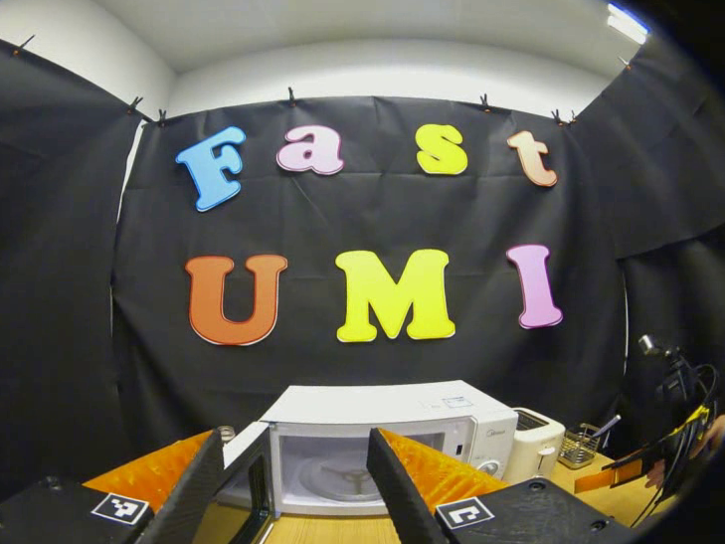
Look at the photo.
Q: What's the camera's distance to point (426, 157)?
A: Roughly 101.4 cm.
Q: What depth does the camera see point (151, 502) at?
A: It's 5.5 cm away.
Q: How far does point (349, 108) lie from the point of view of this shot?
A: That's 104.4 cm.
Q: Need the closer of point (301, 84) and point (169, 240) to the camera.
A: Point (169, 240), it seems.
Q: Find the depth of point (43, 315).
A: It's roughly 49.1 cm from the lens.
